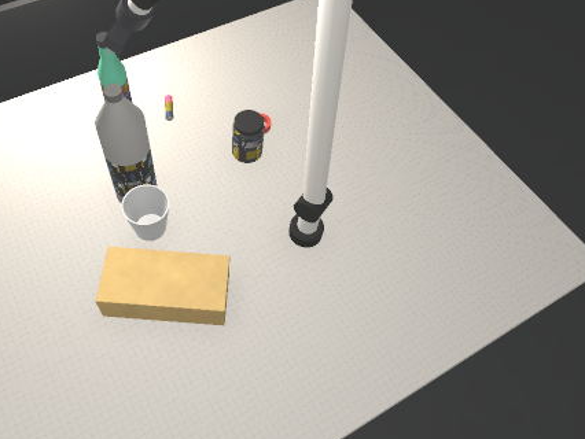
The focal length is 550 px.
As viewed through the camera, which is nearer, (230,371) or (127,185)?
(230,371)

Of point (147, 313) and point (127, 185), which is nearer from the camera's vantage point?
point (147, 313)

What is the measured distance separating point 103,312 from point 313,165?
466 mm

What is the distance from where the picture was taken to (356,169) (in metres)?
1.23

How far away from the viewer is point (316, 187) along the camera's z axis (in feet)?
3.14

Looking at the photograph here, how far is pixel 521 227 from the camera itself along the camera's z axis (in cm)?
120.2

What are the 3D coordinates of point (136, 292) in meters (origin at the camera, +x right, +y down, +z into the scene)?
(-0.276, 0.130, 0.952)

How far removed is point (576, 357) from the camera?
6.596 feet

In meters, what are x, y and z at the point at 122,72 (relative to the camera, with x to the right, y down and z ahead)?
(-0.359, -0.313, 1.118)

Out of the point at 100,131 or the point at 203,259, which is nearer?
the point at 100,131

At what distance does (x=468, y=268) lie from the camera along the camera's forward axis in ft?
3.73

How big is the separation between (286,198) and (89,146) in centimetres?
45.7

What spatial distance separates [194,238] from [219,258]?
123mm

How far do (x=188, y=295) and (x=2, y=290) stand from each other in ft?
1.22

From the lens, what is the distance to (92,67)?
1.38 m

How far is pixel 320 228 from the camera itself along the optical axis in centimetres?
110.6

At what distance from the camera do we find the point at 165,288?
3.156 feet
